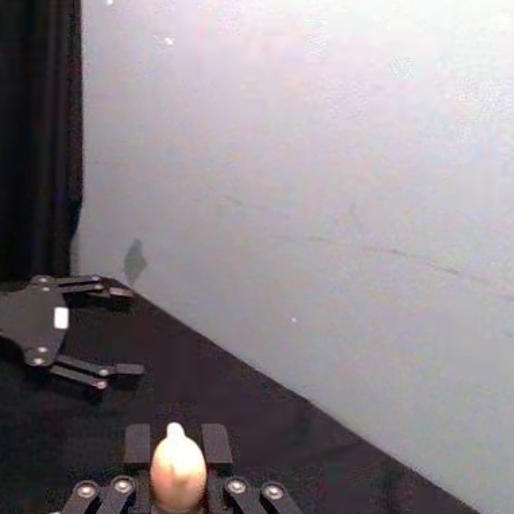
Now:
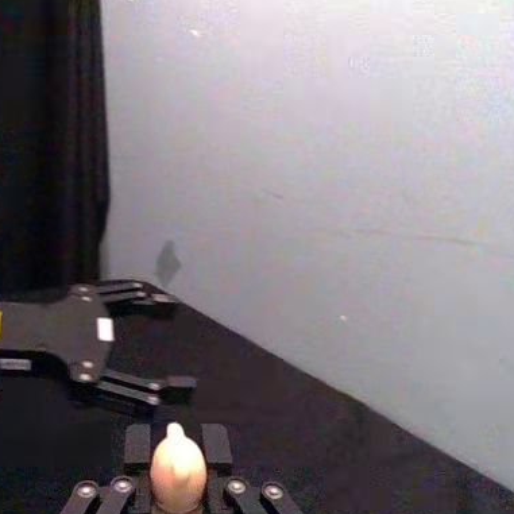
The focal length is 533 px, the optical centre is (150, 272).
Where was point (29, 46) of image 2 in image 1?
[8, 43]
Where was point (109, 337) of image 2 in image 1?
[65, 326]
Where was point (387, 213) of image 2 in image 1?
[335, 223]
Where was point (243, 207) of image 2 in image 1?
[206, 211]
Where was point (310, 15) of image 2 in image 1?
[274, 33]
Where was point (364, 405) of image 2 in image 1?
[308, 402]
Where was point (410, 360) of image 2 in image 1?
[350, 361]
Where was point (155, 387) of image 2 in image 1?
[104, 373]
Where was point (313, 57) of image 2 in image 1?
[275, 72]
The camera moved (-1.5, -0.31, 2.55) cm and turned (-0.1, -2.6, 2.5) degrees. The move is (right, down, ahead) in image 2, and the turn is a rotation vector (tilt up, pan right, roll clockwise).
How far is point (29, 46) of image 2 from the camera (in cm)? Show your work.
Same point in image 1: (8, 43)
Lens distortion: small
Without the rotation = (8, 43) rotated by (0.1, 2.6, -2.5) degrees = (24, 50)
Shift in x = 24 − 29 = -5 px, too small to triangulate
Depth by eye ≈ 90.4 cm
